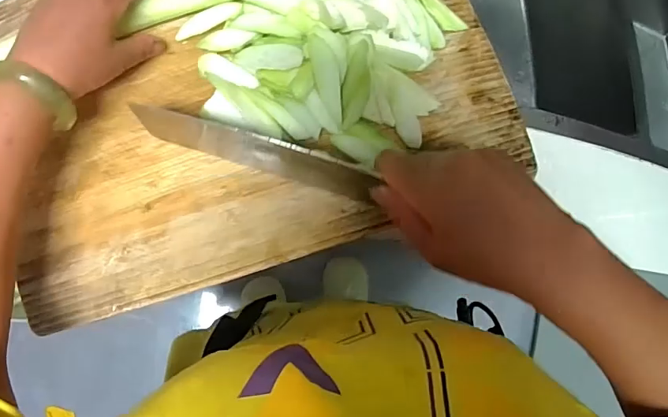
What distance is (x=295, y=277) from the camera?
1.380 meters

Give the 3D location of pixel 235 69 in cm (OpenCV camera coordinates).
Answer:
(-6.8, -10.3, 34.1)

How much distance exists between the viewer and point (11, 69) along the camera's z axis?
236 millimetres

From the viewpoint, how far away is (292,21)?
345 mm

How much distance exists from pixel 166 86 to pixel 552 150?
1.125 ft

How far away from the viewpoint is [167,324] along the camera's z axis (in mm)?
1177

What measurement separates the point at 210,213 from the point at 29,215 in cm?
14.4

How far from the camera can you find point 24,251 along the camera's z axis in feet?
1.046

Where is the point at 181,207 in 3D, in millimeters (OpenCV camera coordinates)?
(-112, -1, 347)

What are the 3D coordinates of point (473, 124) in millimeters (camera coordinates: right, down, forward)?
(119, -69, 390)

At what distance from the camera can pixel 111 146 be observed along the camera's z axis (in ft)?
1.117

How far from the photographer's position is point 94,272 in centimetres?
33.0

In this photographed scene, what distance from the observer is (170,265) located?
34.2 centimetres

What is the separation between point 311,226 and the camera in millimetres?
360
